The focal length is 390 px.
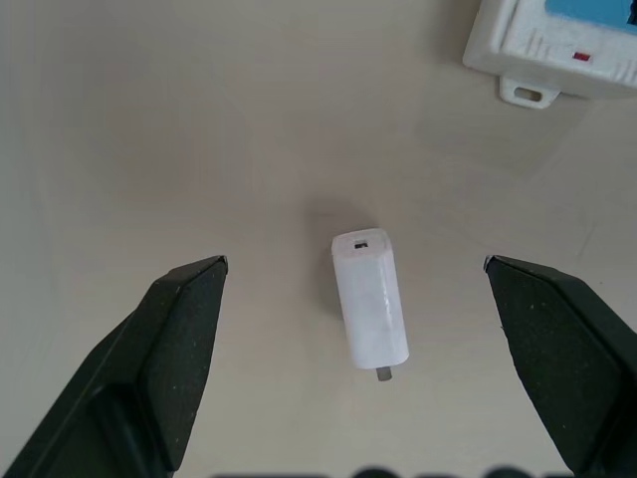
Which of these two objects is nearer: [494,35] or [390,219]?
[494,35]

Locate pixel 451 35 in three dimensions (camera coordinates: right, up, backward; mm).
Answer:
(48, 73, -140)

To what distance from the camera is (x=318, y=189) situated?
0.162 meters

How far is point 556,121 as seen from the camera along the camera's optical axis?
5.79 inches

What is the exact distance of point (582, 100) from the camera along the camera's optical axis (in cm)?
14.3

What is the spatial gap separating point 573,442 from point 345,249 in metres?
0.089

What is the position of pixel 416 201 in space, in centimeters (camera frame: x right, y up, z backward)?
(4.0, 1.6, -16.0)

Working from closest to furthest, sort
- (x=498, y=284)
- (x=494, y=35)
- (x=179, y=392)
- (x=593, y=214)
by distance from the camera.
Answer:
(x=179, y=392), (x=498, y=284), (x=494, y=35), (x=593, y=214)

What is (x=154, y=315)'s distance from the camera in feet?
0.223

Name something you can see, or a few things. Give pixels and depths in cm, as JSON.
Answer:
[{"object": "white charger", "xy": [369, 310], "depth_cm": 14.3}]

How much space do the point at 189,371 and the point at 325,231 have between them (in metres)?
0.101

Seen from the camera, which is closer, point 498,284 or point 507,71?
point 498,284

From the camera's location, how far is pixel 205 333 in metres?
0.086

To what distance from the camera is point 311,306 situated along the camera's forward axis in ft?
0.573

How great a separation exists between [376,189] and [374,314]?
5.0 cm

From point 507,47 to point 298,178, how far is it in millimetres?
86

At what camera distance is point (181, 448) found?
0.071 metres

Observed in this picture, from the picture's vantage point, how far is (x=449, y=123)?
0.151 metres
